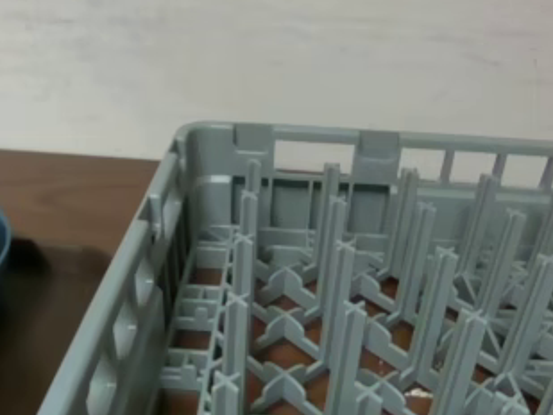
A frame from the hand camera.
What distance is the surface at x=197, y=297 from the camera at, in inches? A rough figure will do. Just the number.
15
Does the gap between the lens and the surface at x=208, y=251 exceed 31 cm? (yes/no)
yes
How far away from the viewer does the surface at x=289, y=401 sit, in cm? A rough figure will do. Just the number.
31
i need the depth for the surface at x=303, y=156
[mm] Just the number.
621
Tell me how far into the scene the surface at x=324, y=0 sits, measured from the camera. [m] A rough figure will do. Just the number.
0.55
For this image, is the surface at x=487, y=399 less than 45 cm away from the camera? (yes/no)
yes
